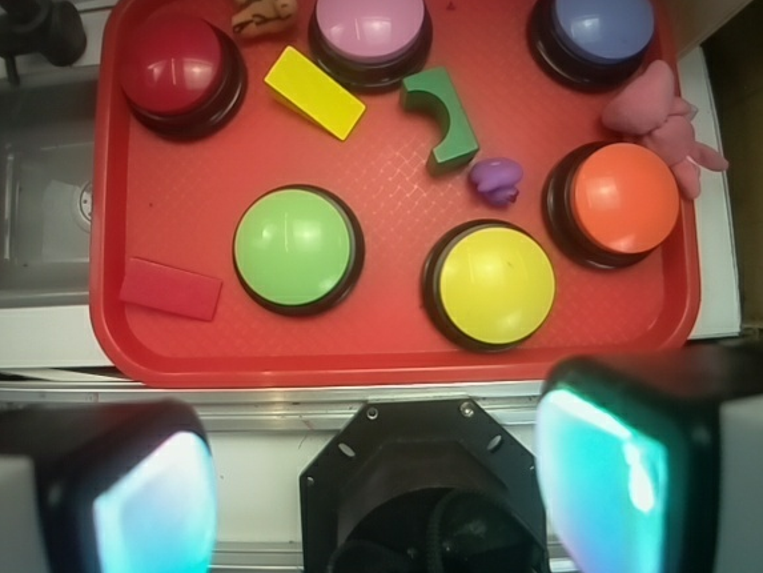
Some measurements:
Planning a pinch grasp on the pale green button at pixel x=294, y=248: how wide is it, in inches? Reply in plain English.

From the image, the width of the pale green button at pixel x=294, y=248 is estimated at 3.1 in.

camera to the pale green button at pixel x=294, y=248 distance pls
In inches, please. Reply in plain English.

From where the picture was taken, the pale green button at pixel x=294, y=248 is about 10.2 in away.

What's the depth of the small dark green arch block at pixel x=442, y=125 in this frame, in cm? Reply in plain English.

The small dark green arch block at pixel x=442, y=125 has a depth from the camera of 28.9 cm.

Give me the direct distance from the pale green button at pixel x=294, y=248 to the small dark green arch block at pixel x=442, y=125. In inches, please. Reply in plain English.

Taking depth into account, the pale green button at pixel x=294, y=248 and the small dark green arch block at pixel x=442, y=125 are 5.0 in apart.

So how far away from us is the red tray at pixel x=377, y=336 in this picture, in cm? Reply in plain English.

Along the camera's viewing axis, the red tray at pixel x=377, y=336 is 29.0 cm out.

